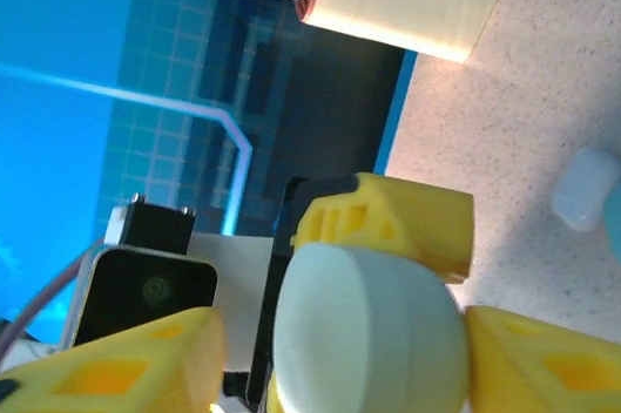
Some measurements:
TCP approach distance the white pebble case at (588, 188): 217 mm.
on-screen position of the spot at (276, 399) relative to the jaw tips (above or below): Below.
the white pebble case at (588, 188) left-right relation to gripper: Right.
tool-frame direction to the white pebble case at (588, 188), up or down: Down.
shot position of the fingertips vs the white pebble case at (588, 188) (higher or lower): Lower.
